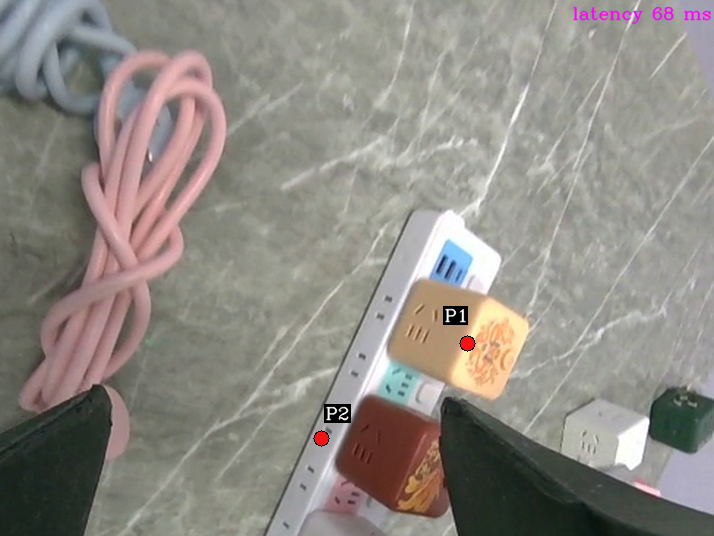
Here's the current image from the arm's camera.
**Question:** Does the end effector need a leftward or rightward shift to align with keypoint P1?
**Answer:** right

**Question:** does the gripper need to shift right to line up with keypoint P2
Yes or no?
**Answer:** Yes

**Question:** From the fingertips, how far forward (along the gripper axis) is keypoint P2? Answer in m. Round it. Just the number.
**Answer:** 0.11

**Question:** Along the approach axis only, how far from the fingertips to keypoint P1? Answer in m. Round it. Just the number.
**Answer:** 0.13

